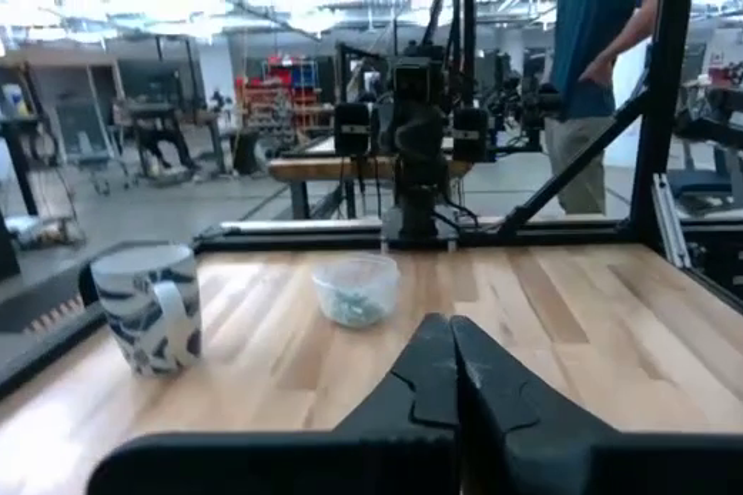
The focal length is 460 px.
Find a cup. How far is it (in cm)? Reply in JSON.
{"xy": [143, 276], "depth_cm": 39.0}
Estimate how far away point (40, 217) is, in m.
3.58
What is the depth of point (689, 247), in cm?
70.3
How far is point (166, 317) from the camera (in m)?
0.39
